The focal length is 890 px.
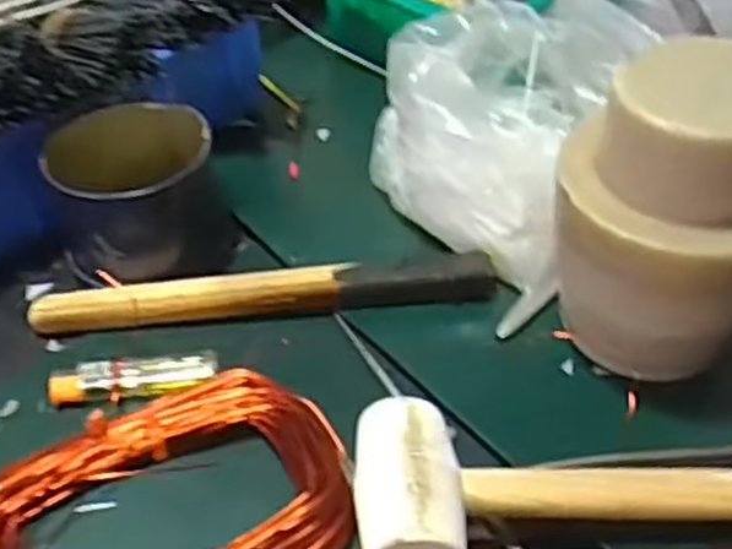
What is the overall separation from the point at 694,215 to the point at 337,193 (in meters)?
0.241

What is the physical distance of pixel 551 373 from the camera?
471mm

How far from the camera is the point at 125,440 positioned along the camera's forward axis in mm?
426

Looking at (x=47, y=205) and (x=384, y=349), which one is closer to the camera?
(x=384, y=349)

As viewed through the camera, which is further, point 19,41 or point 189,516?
point 19,41

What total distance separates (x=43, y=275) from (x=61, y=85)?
12.1 centimetres

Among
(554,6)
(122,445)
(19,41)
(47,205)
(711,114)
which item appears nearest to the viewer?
(711,114)

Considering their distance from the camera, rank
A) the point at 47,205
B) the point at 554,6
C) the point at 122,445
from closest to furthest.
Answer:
1. the point at 122,445
2. the point at 47,205
3. the point at 554,6

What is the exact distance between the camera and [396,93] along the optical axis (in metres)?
0.521

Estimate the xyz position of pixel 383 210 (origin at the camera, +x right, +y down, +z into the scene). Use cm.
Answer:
(1.1, -4.0, 55.9)

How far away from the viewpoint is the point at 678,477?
39.9cm

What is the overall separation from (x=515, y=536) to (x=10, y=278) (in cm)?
33.6

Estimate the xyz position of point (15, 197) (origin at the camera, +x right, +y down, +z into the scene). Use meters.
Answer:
(-0.212, -0.046, 0.530)

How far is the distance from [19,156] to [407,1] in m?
0.309

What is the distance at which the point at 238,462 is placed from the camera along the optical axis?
43.4 centimetres

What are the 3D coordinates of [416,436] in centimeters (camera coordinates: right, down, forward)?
(2.1, 6.9, 37.9)

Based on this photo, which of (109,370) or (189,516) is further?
(109,370)

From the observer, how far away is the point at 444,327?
1.635 feet

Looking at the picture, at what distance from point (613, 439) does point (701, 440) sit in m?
0.041

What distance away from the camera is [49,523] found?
41.5 cm

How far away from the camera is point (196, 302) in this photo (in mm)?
495

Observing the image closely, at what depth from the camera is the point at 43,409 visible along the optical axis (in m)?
0.463

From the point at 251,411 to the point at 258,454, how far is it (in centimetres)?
2.1
